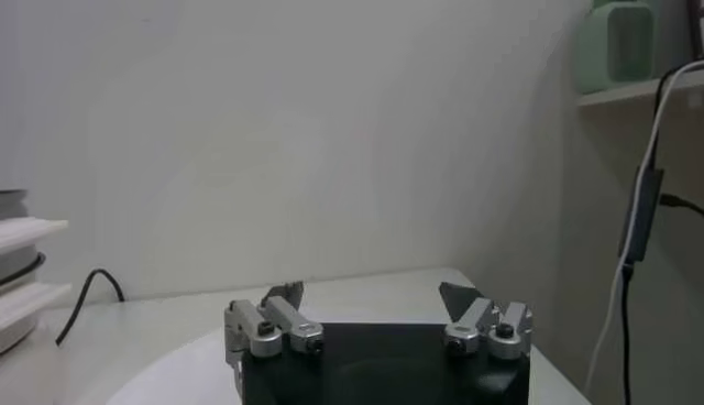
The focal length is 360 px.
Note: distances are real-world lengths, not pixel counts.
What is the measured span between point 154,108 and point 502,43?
0.596 metres

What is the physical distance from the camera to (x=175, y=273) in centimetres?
63.2

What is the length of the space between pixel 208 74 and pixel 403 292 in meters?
0.474

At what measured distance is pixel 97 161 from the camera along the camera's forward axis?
597 mm

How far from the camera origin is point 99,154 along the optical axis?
596 millimetres

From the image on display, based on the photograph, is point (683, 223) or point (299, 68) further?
point (683, 223)

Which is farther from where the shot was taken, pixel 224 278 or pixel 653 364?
pixel 653 364

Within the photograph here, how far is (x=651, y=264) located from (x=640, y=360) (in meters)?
0.198

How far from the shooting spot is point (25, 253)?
0.337m

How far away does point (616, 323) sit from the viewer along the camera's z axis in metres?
0.683

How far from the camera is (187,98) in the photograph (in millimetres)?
588

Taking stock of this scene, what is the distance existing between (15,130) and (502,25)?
0.831 m

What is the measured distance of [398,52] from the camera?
0.604 meters

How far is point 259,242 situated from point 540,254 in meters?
0.527

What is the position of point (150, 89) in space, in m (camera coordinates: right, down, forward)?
(-0.335, -0.186, 0.582)

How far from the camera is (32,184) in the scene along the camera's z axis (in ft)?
1.979

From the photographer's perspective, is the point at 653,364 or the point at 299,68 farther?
the point at 653,364

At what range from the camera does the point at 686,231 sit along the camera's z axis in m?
0.677

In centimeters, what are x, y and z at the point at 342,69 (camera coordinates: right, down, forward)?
(-2.2, -22.4, 60.0)

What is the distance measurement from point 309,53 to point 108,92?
33.3 centimetres

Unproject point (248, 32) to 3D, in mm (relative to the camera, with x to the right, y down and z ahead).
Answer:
(-174, -276, 577)
